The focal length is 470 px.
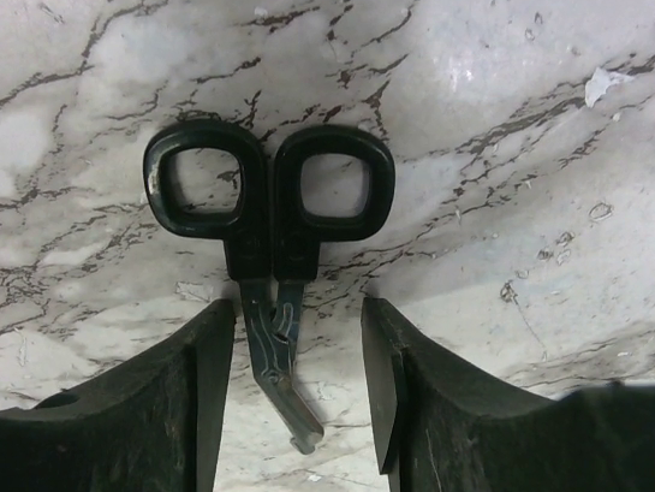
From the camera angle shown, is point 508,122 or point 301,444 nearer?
point 508,122

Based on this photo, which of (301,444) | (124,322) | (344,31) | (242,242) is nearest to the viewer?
(344,31)

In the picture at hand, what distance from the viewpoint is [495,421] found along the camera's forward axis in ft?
0.141

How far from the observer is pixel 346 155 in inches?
4.75

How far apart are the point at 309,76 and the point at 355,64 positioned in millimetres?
11

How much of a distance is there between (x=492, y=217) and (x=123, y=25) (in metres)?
0.104

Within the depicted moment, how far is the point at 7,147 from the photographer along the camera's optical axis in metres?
0.116

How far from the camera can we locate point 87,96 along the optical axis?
4.30 inches

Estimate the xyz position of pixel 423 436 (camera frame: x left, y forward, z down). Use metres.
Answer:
(-0.014, 0.070, 0.028)

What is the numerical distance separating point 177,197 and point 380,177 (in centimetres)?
5.4

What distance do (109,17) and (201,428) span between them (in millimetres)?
90

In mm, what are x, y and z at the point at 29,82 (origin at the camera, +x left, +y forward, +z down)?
(69, 107, -38)

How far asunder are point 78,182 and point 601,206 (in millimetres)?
142

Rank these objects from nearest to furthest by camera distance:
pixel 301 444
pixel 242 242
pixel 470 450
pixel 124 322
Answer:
pixel 470 450 → pixel 242 242 → pixel 124 322 → pixel 301 444

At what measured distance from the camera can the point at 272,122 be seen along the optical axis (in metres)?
0.115

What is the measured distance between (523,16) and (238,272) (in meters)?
0.095

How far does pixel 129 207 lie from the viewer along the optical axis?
12.8 centimetres

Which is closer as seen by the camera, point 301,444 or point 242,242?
point 242,242

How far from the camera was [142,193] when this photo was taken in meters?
0.125

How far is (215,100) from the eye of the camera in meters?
0.111

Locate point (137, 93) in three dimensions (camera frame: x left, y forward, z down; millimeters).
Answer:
(44, 109, -36)

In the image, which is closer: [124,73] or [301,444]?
[124,73]

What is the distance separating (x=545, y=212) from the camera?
133 millimetres
